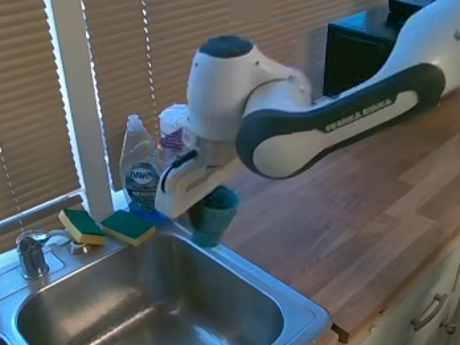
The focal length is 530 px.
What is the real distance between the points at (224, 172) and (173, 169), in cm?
12.8
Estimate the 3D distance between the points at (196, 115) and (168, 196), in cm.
12.5
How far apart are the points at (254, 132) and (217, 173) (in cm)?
20.3
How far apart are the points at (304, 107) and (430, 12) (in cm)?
18.8
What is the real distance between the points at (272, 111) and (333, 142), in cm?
8.4
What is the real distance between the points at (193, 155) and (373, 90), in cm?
28.0
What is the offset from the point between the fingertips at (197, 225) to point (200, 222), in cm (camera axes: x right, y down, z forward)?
0.6, -0.7, -2.5
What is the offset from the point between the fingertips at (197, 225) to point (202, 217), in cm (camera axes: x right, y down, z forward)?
1.1, -1.6, -2.8
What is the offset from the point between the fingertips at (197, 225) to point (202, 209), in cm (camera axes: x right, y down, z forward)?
1.1, -3.1, -4.4
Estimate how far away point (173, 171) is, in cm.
75.9
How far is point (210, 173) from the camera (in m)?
0.829
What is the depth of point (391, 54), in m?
0.640
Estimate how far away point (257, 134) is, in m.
0.652
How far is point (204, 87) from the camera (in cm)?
71.0
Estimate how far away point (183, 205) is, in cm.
80.2
